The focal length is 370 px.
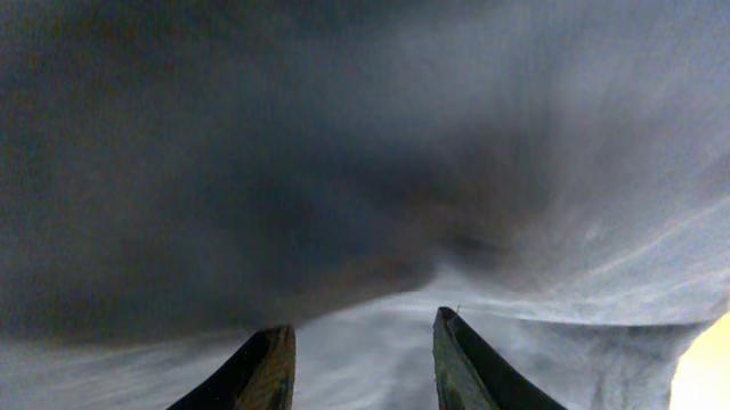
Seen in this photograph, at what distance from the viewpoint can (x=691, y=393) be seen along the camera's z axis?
0.796 feet

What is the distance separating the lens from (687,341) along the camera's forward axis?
23.8 centimetres

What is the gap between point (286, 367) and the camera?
0.085 metres

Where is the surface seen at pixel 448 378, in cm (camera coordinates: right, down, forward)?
(1.8, 3.6, 7.4)

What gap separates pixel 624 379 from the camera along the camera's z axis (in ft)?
0.778

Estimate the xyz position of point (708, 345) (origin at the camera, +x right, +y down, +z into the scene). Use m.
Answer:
(0.226, 0.093, 0.239)

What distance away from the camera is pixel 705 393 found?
24.3 centimetres

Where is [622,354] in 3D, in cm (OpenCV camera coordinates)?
(16.6, 9.7, 23.4)

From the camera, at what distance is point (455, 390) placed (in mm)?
70

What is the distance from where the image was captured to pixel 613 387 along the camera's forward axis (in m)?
0.237

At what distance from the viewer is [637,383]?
0.781 feet

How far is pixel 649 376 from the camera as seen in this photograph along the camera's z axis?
23.8 cm
